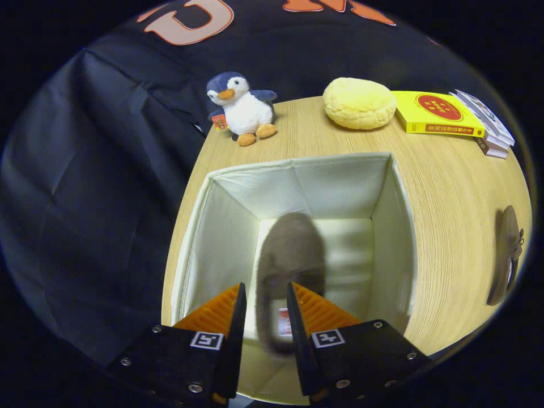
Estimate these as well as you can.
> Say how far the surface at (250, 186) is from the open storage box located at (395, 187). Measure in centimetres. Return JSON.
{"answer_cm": 15.3}
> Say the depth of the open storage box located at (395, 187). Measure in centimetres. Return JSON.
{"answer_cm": 13.7}
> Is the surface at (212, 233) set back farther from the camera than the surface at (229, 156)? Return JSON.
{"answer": false}
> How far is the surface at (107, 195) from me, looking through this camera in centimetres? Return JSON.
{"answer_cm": 49.5}
